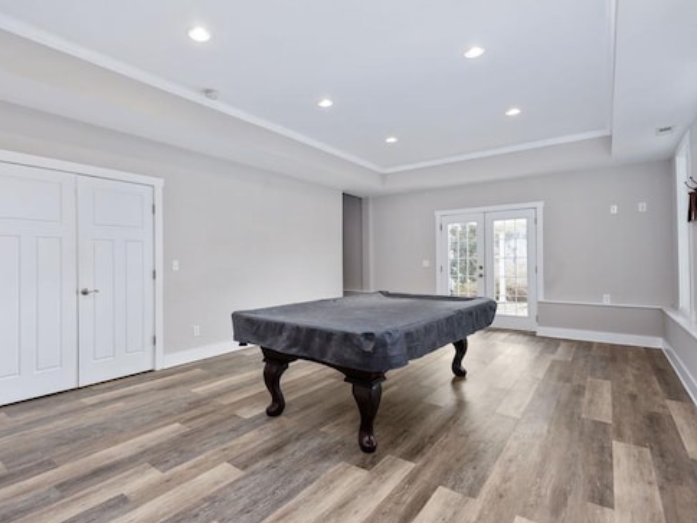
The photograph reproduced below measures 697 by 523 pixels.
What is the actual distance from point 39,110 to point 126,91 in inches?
31.2

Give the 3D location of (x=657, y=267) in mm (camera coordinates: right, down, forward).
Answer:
(4004, 76, 5584)

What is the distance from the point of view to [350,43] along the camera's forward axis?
9.48 ft

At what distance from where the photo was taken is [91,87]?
9.45ft

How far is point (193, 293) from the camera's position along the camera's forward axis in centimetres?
447

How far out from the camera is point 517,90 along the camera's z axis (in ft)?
12.6

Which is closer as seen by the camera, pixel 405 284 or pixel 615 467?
pixel 615 467

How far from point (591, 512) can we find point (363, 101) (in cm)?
355

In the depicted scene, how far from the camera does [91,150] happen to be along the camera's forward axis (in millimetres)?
3508

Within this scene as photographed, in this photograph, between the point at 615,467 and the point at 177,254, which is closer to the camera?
the point at 615,467

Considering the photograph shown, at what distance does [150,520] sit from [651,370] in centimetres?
473

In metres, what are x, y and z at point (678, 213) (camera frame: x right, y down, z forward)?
(3.84, -0.56, 5.03)

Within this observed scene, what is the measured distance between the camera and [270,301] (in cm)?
551

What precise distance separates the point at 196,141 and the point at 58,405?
9.10ft

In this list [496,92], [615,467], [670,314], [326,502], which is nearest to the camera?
[326,502]

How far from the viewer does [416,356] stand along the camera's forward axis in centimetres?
250

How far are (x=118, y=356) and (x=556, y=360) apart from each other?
4707 mm

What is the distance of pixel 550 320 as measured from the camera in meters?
6.13

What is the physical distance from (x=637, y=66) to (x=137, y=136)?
13.9ft

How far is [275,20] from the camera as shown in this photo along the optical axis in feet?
8.41

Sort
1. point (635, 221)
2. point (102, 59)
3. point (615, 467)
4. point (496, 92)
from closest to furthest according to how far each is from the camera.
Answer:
point (615, 467) < point (102, 59) < point (496, 92) < point (635, 221)

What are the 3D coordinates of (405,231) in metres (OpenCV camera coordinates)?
(1.03, -0.57, 7.54)

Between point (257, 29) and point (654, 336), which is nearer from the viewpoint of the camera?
point (257, 29)
